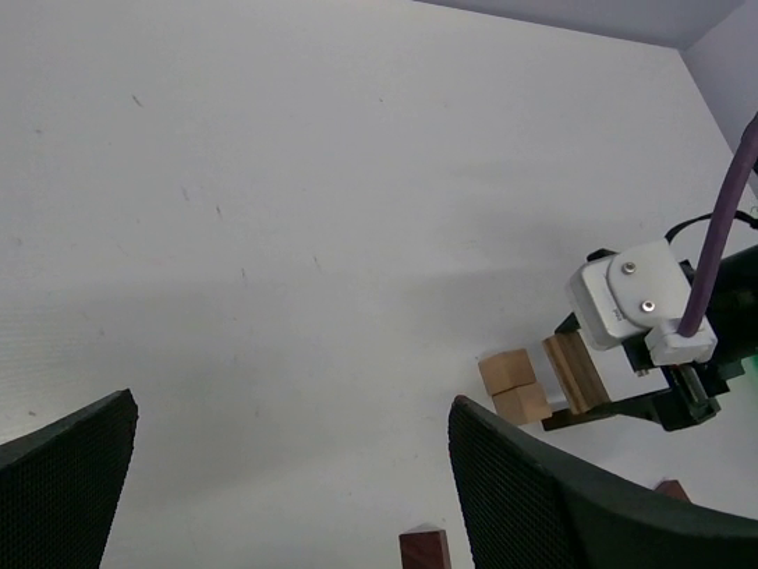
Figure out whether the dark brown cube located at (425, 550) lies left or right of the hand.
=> My answer: right.
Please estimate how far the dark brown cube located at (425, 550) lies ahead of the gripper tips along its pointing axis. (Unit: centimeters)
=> Still 5.0 centimeters.
